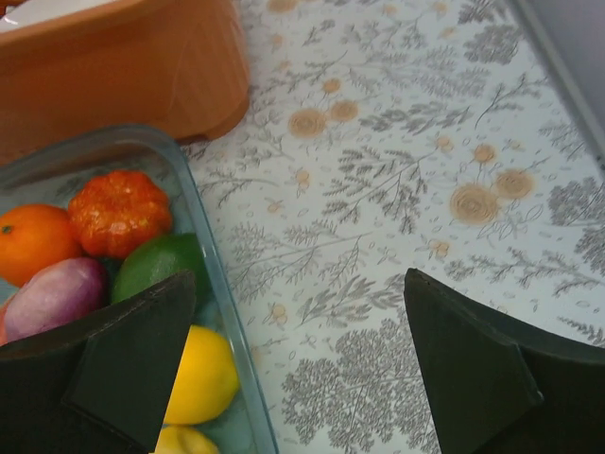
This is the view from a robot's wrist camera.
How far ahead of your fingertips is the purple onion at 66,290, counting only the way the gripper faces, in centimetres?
5.2 centimetres
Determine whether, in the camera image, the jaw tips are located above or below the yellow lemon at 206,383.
Above
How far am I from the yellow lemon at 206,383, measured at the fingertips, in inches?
5.2 inches
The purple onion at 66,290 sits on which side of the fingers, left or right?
Left
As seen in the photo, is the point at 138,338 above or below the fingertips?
Below
